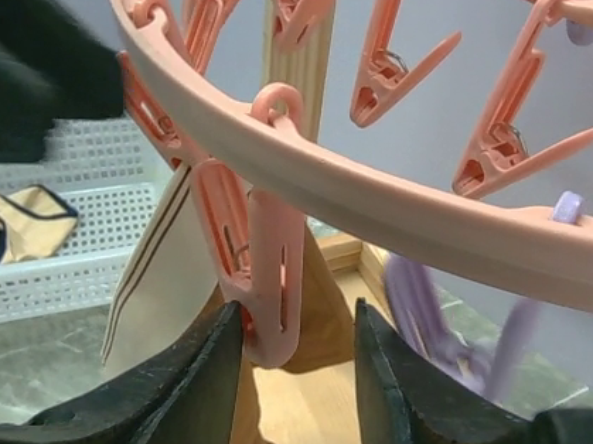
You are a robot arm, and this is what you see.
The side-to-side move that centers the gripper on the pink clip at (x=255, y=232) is 1 centimetre to the left.
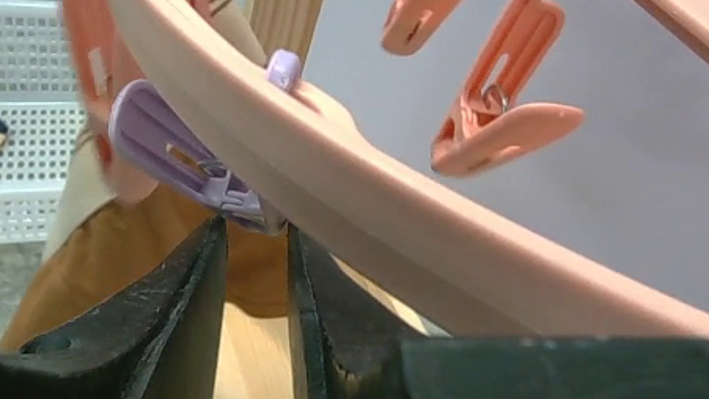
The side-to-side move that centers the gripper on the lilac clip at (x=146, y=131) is 2 centimetres to the left.
